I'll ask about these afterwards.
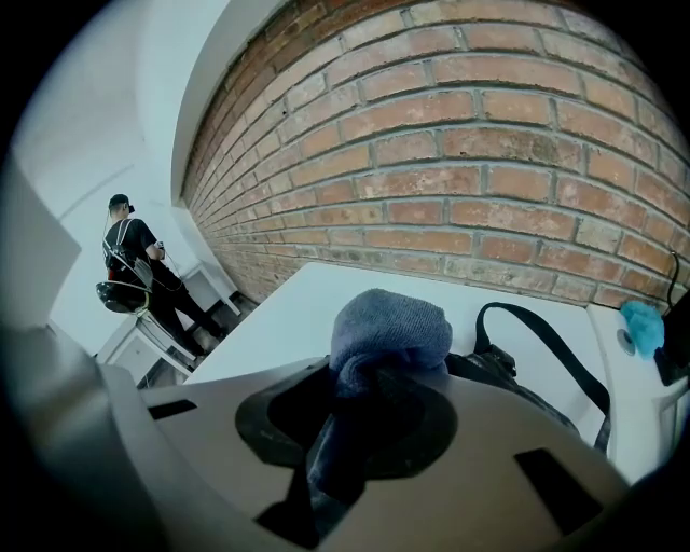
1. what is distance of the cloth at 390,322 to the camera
4 inches
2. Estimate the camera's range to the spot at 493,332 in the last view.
9 inches
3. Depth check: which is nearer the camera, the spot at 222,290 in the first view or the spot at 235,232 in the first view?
the spot at 235,232 in the first view
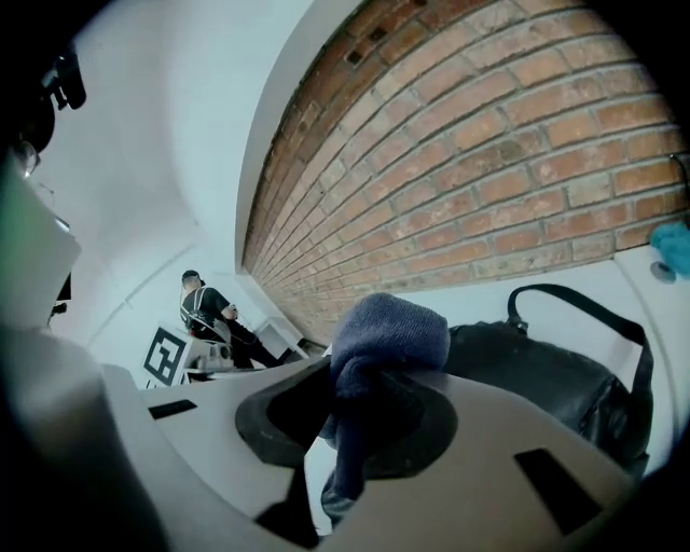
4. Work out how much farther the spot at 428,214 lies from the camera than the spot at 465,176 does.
4 inches
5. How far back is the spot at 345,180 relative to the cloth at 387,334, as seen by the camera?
14 inches
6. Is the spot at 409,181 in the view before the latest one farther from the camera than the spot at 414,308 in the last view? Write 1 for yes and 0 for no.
1
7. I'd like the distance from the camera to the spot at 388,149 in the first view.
10 inches
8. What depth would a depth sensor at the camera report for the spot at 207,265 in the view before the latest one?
67 inches
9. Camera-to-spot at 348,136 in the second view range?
13 inches
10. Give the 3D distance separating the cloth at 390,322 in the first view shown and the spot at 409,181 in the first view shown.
11 inches
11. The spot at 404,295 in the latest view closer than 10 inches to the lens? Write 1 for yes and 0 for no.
0
